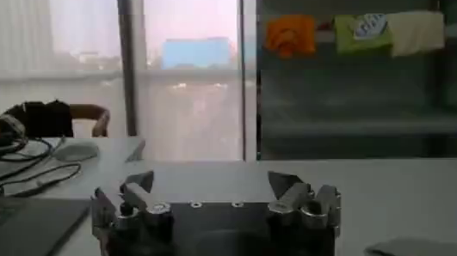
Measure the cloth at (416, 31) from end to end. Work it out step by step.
Real size ≈ 19.0 cm
Edge pixels: (392, 35), (444, 28)
Apparent size = √((444 - 392)² + (35 - 28)²) = 52 px
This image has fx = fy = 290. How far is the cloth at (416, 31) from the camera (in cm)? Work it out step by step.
Depth = focal length · real size / apparent size = 290 · 19.0 / 52 = 106.0 cm
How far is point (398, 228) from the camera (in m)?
0.361
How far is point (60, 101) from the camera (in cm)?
168.8
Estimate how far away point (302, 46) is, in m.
1.062
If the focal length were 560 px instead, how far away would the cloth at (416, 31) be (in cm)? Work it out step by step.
Depth = focal length · real size / apparent size = 560 · 19.0 / 52 = 204.6 cm
